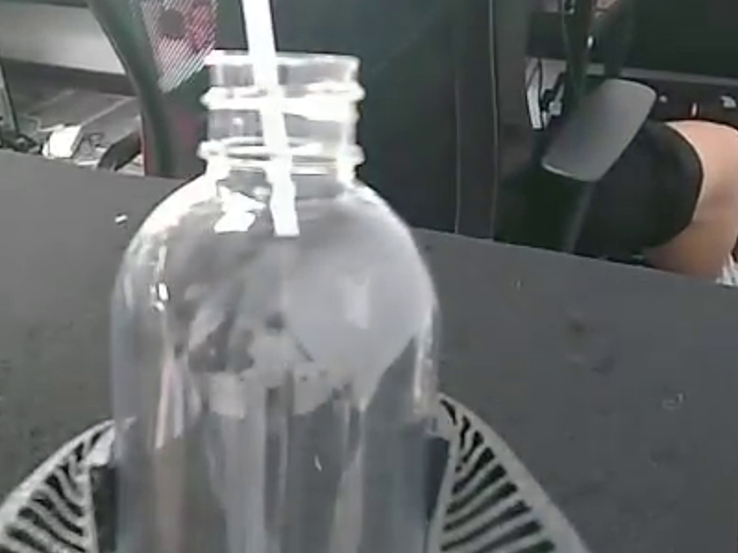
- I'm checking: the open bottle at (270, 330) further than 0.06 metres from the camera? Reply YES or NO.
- YES
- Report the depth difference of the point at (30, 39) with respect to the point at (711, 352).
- By about 1.715 metres.
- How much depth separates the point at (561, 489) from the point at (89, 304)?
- Around 0.112 metres deeper.
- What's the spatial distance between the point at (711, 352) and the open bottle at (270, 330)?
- I get 0.312 metres.
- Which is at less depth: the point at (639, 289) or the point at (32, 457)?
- The point at (32, 457), I think.
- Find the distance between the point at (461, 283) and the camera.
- Estimated at 0.437 metres.
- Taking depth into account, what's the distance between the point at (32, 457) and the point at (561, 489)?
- Looks like 0.217 metres.
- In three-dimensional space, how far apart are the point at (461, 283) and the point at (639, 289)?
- That's roughly 0.086 metres.
